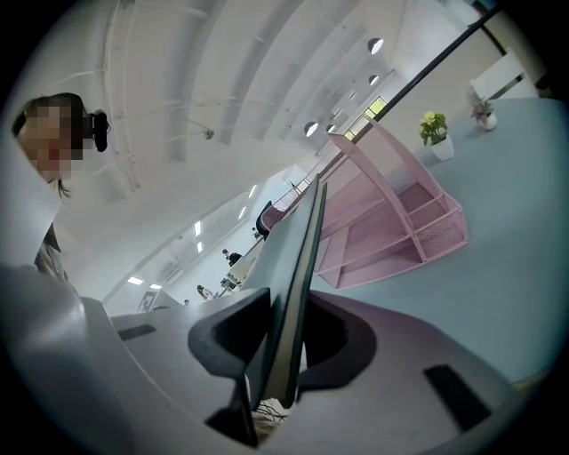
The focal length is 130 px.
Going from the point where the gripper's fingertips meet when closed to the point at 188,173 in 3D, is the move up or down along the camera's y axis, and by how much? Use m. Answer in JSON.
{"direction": "up", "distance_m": 1.240}

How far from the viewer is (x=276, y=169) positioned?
449.0 cm

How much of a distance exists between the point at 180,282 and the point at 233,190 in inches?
214.88

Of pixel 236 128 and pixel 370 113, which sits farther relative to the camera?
pixel 370 113

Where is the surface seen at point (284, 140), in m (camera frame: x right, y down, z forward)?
(-0.002, -3.210, 4.638)

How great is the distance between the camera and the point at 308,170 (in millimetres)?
5576

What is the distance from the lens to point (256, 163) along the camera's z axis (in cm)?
393.5

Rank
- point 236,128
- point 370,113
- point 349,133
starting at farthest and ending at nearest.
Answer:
point 349,133
point 370,113
point 236,128

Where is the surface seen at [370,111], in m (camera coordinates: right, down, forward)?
(3.445, -4.589, 3.906)

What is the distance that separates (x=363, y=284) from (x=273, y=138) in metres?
5.13

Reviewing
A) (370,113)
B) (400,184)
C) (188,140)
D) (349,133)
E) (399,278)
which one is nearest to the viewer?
(399,278)

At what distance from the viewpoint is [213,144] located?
3.05 m

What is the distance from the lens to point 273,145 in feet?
14.69

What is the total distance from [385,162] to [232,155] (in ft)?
12.81

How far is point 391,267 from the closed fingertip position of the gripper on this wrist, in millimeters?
270

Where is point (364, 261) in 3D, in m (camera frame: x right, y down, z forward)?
(0.216, 0.100, 0.325)

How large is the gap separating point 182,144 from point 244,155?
180.4 cm

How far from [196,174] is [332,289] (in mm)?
3557

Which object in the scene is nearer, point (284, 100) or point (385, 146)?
point (385, 146)

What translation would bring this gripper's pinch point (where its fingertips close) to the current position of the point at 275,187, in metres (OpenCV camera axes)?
(-0.406, -1.643, 5.396)

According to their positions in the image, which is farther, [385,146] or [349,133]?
[349,133]

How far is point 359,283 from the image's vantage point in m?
0.28

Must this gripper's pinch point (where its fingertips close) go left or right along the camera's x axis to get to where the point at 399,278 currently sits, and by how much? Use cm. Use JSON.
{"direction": "right", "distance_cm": 23.1}

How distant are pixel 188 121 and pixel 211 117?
625mm

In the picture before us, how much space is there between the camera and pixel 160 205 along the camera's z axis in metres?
2.17

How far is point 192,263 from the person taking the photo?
5562mm

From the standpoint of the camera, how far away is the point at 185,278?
5.23 metres
